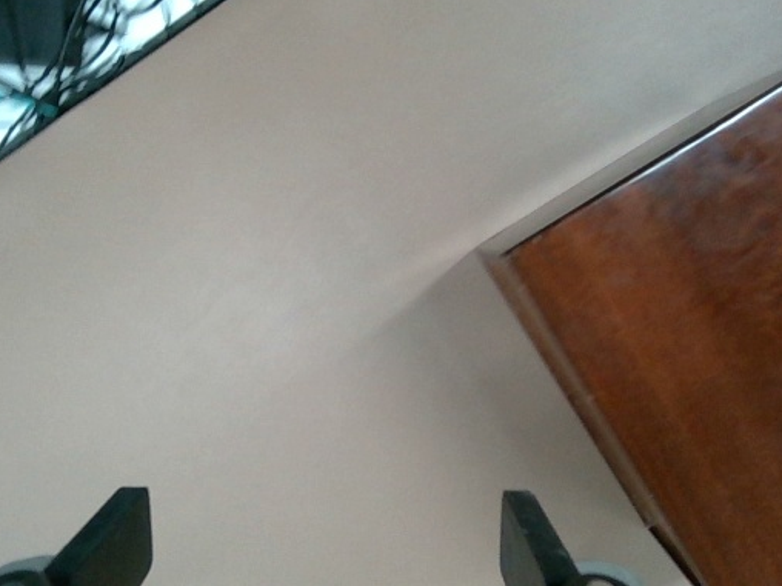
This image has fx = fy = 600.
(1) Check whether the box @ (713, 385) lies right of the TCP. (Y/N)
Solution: Y
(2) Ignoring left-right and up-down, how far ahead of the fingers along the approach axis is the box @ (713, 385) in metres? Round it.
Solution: 0.23 metres
